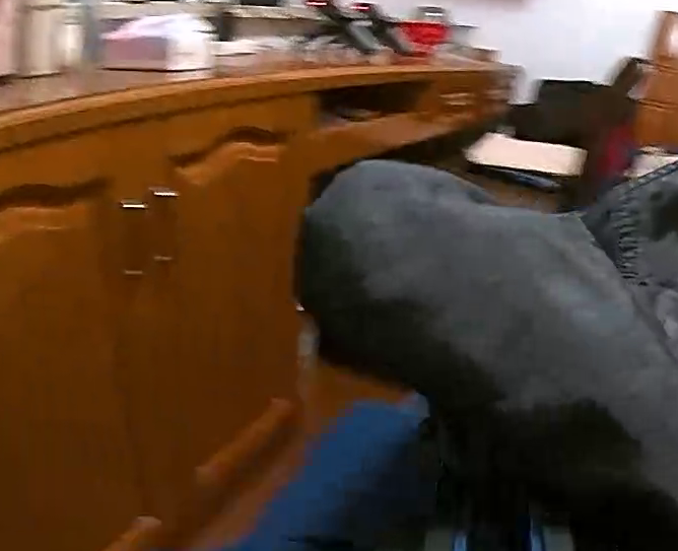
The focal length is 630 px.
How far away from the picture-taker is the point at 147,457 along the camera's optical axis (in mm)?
767

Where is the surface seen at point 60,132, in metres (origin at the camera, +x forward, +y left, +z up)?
(0.551, 0.273, 0.137)

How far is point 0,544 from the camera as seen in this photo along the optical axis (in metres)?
0.57

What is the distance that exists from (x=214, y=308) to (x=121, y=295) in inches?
6.84

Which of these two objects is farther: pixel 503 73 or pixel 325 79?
pixel 503 73

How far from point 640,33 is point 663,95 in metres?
0.23

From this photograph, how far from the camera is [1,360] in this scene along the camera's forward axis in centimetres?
55.3

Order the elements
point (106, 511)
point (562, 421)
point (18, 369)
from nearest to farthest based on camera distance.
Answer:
1. point (562, 421)
2. point (18, 369)
3. point (106, 511)

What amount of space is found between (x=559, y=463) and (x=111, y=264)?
63.7 cm

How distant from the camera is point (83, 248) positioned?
61.9cm

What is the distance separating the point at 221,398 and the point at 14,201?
17.69 inches

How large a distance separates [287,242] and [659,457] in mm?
869

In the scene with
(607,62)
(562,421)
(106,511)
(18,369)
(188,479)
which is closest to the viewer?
(562,421)

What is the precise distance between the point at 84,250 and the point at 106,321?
89 millimetres

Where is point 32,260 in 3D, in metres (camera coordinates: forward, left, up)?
(0.565, 0.304, 0.020)

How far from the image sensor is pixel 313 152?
0.95m

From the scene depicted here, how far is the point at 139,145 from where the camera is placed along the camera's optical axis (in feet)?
2.14

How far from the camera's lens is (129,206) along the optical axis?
0.66 meters

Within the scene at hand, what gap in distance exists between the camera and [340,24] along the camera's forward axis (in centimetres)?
129.4

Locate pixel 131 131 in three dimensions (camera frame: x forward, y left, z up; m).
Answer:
(0.634, 0.226, 0.152)

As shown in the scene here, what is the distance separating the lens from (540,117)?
1.64 metres

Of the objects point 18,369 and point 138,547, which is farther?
point 138,547

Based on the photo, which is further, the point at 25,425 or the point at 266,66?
the point at 266,66
